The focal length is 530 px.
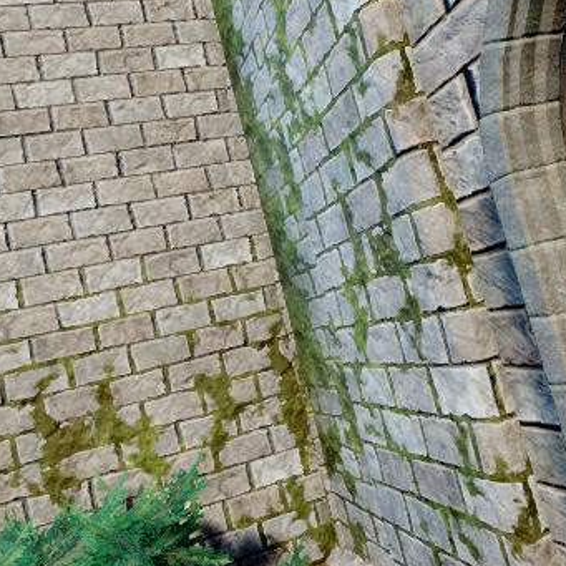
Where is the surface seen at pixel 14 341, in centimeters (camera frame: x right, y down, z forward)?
(-170, 37, 320)

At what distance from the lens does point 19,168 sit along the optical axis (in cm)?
337

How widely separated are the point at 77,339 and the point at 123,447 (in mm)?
755

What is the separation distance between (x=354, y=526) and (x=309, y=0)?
304 centimetres

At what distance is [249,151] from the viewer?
3.86 m

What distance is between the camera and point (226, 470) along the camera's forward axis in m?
3.54

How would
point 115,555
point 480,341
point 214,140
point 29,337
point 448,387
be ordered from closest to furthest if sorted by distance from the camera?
point 480,341 → point 448,387 → point 115,555 → point 29,337 → point 214,140

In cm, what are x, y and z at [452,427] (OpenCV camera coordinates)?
(59, 51, 196)

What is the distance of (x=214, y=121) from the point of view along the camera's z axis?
3885 millimetres

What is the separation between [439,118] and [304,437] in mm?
2538

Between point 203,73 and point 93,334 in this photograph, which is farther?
point 203,73

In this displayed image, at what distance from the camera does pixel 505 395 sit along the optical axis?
71.3 inches

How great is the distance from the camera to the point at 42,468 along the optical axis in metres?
3.16

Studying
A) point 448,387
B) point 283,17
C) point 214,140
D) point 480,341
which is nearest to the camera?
point 480,341

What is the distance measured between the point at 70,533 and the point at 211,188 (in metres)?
2.36

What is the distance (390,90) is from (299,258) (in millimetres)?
1634

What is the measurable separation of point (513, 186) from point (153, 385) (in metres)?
2.65

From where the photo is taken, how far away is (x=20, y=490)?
3099 millimetres

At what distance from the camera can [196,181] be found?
3769mm

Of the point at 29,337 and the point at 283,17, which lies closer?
the point at 283,17

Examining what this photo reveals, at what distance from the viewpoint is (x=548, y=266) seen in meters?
1.44

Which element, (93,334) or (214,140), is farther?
(214,140)

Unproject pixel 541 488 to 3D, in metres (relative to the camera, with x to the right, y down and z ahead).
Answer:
(0.81, 0.65, 1.78)
